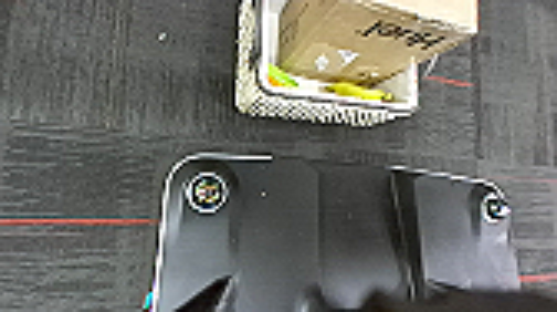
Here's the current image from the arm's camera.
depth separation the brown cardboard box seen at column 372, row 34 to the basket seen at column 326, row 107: 116 mm
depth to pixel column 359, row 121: 773 mm
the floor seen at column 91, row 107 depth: 613 mm
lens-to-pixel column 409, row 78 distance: 684 mm
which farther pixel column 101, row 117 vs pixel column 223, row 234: pixel column 101, row 117
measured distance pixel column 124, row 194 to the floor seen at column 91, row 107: 191 mm
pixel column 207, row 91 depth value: 696 mm
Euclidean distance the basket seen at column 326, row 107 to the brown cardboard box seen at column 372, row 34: 173 mm
